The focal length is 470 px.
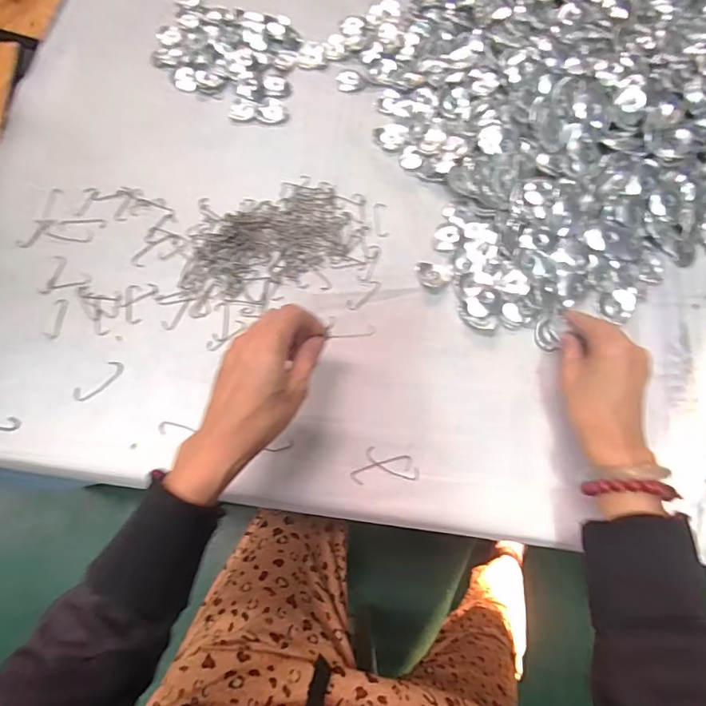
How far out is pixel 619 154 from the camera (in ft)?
1.623

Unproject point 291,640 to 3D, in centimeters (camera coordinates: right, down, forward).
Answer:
(-6.1, 28.2, 46.6)

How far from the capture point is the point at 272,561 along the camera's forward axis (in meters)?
0.521

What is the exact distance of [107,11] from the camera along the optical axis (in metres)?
0.611

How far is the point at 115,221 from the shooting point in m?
0.510

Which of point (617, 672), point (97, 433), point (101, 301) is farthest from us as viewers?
point (101, 301)

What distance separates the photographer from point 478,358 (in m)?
0.470

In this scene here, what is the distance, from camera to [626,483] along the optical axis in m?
0.336

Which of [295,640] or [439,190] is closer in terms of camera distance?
[295,640]

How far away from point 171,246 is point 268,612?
0.390 m

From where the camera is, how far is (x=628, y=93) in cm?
49.3

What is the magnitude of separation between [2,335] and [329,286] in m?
0.320

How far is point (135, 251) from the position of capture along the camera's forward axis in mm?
495

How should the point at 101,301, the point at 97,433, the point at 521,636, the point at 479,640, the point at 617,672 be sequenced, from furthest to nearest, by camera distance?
the point at 521,636 → the point at 479,640 → the point at 101,301 → the point at 97,433 → the point at 617,672

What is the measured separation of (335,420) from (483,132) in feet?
1.163

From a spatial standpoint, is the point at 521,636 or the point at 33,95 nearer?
the point at 33,95

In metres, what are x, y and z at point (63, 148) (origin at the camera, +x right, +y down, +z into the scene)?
(-0.324, -0.229, 0.531)

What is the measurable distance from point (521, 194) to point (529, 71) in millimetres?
144

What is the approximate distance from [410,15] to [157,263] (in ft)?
1.495

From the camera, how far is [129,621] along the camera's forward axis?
27.7 centimetres

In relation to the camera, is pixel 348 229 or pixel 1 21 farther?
pixel 1 21

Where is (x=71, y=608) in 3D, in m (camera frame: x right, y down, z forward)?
(-0.166, 0.151, 0.279)

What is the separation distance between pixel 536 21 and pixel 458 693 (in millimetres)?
749
